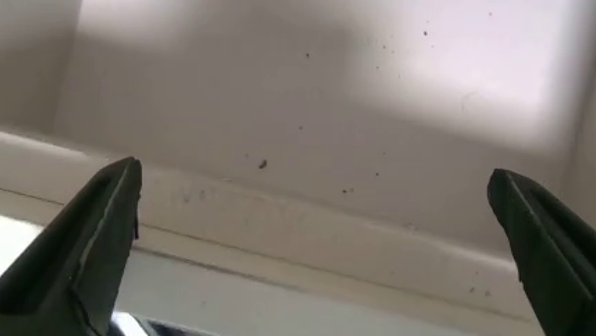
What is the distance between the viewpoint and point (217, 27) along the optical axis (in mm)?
284

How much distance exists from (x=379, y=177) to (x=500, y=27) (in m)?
0.125

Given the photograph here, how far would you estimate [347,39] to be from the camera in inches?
11.51

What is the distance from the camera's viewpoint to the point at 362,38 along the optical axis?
293mm

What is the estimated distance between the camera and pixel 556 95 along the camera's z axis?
305 mm

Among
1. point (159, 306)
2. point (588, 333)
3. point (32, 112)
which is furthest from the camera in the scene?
point (32, 112)

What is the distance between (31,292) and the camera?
78 mm

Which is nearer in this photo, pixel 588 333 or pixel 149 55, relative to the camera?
pixel 588 333

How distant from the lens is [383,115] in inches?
11.57

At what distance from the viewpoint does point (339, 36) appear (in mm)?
292

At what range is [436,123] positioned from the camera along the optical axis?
29.7 cm

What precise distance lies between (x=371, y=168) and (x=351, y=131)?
2.6cm

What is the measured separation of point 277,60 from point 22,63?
0.140 m

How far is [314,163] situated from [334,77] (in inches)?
2.20

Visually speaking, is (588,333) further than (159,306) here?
No

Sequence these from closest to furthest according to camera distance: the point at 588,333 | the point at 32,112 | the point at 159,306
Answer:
1. the point at 588,333
2. the point at 159,306
3. the point at 32,112

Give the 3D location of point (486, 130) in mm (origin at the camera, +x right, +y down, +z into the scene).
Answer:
(122, -24, 300)

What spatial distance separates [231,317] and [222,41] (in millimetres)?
203

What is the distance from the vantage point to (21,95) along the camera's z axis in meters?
0.234

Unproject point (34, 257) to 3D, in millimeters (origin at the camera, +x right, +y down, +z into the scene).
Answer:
(-49, 16, 82)

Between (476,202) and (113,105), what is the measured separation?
0.771ft

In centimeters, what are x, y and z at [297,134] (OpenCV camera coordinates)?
(-0.1, -2.1, 28.8)

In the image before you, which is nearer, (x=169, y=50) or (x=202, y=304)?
(x=202, y=304)
